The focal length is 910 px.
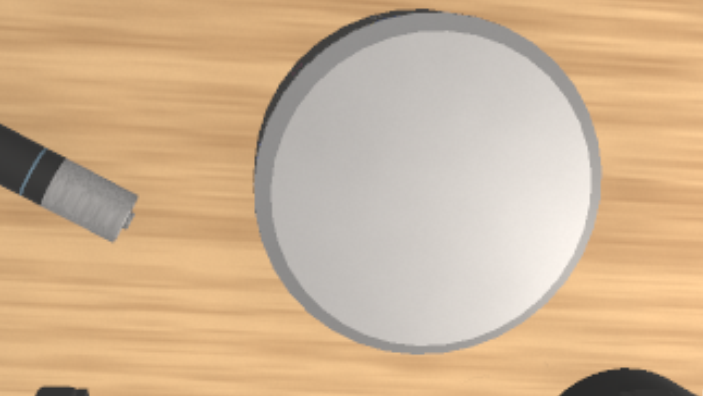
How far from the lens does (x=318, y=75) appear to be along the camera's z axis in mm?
211

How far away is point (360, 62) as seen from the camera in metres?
0.210

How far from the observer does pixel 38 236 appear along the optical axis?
24.7 cm

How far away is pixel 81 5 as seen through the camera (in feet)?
0.771

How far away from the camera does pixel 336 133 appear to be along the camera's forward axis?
0.213 m

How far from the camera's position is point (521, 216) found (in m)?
0.222

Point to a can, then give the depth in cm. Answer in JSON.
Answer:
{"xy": [425, 181], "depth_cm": 21.8}

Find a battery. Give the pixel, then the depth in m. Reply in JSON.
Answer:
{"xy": [38, 172], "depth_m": 0.230}
